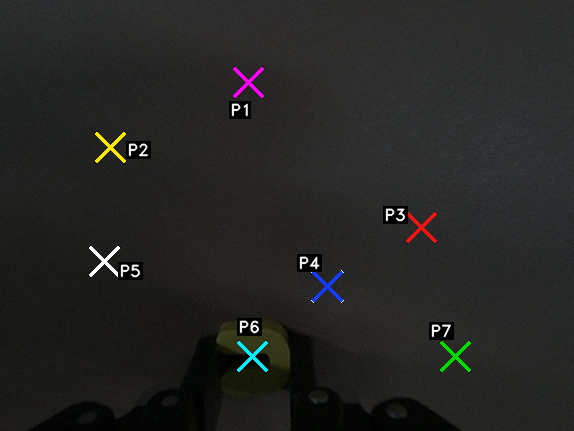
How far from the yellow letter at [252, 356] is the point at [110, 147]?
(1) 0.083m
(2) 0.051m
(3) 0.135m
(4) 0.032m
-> 1
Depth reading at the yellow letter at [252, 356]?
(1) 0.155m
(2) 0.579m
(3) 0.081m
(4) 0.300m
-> 1
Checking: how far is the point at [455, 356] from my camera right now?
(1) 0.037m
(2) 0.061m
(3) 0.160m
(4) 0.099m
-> 3
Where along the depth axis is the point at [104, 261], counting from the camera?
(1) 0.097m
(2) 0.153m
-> 2
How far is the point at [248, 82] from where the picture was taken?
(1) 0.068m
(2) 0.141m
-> 2
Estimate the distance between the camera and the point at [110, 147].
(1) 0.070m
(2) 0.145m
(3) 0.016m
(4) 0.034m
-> 2
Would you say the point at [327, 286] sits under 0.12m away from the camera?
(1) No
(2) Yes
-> 1
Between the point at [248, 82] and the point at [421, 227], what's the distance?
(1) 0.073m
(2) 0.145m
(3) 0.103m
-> 1
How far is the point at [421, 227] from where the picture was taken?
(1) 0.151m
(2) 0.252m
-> 1
